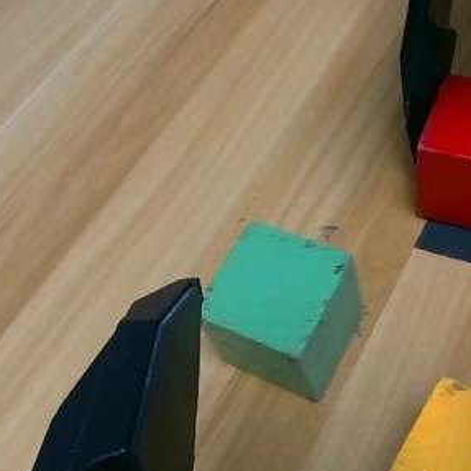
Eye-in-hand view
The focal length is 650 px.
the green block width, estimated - 54 mm
